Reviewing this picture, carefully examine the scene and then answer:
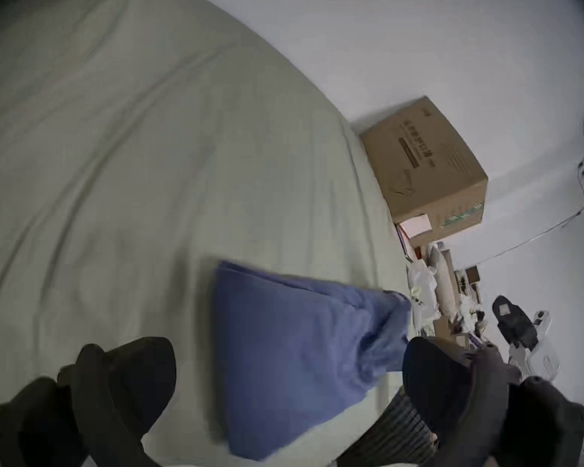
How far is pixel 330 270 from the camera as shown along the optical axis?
30.2cm

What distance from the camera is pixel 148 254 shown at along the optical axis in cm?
12.8

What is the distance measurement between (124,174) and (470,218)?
4.503 feet

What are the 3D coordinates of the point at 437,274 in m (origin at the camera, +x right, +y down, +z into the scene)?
(0.907, 0.250, 1.127)

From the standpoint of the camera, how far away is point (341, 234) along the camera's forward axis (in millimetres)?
380

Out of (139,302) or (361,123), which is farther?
(361,123)

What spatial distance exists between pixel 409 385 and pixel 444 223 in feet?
3.869

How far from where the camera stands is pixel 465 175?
0.710 metres

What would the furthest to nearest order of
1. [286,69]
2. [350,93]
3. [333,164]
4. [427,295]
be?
[350,93] → [427,295] → [286,69] → [333,164]

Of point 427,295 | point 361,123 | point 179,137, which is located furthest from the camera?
point 361,123

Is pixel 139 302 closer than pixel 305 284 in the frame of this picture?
Yes

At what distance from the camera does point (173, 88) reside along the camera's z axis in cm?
19.6

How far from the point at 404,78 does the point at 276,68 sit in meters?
0.756

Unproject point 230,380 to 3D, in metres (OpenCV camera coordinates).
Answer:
(-0.044, 0.106, 0.127)

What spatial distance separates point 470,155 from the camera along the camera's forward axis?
70.0 cm

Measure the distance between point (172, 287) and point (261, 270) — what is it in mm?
90

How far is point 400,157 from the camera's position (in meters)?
0.957

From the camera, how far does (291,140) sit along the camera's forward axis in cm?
37.3

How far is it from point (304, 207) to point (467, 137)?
1.636 meters

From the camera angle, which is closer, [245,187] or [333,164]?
[245,187]

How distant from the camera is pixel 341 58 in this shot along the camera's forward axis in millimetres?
747

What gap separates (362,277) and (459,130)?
4.858ft

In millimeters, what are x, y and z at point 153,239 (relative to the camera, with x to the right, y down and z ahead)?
(-100, 4, 135)
